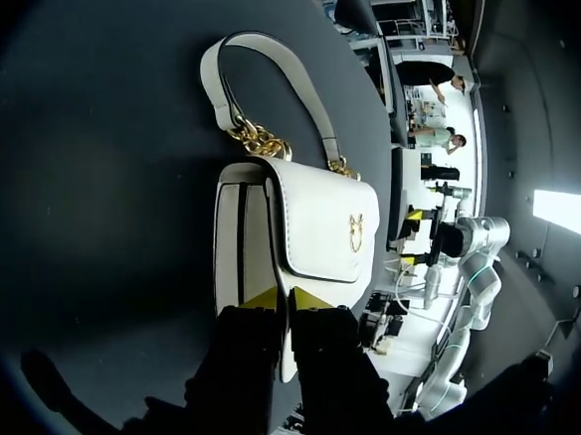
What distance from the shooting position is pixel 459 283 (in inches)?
129.84

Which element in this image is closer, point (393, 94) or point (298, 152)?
point (298, 152)

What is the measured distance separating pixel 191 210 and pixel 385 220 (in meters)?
0.761

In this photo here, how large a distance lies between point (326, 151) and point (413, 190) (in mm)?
1587

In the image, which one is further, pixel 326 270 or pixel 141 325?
pixel 326 270

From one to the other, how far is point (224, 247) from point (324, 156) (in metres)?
0.169

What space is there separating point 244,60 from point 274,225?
12.2cm

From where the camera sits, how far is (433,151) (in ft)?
13.609

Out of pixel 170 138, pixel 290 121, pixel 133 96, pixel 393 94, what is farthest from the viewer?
pixel 393 94

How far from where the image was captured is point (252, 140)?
0.126 metres

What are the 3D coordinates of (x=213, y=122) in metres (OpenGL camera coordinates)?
(-0.046, 0.057, -0.111)

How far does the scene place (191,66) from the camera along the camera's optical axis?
0.289ft

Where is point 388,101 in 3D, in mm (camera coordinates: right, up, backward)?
(684, 797, -1184)

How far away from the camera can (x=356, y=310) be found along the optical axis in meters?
0.516

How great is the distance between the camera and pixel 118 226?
0.073 meters

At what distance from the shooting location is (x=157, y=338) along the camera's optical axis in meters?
0.090

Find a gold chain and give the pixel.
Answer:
(258, 137)

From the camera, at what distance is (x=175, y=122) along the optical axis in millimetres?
91
